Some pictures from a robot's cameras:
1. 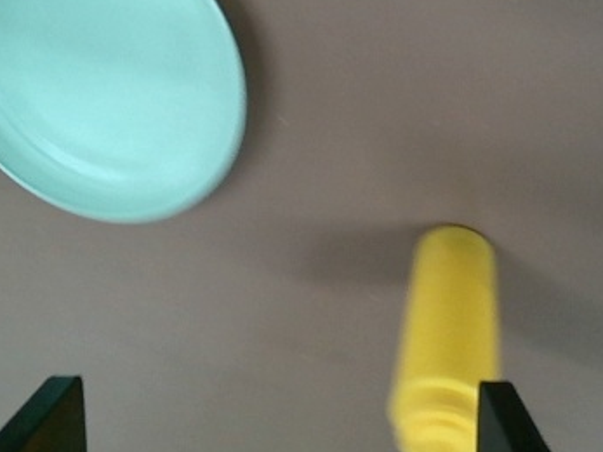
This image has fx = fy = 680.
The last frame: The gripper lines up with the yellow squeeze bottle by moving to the right.
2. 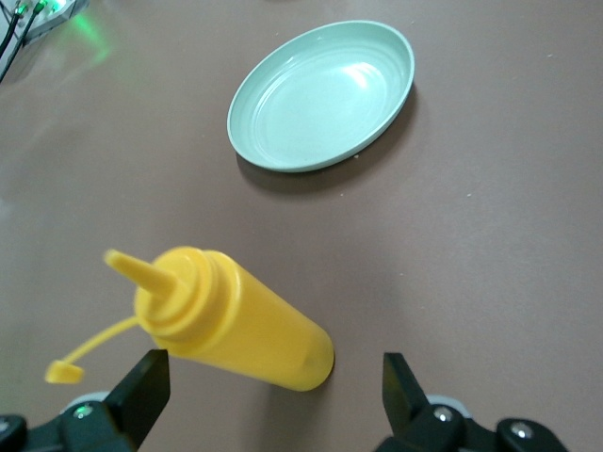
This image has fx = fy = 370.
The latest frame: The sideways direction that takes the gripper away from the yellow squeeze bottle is right.
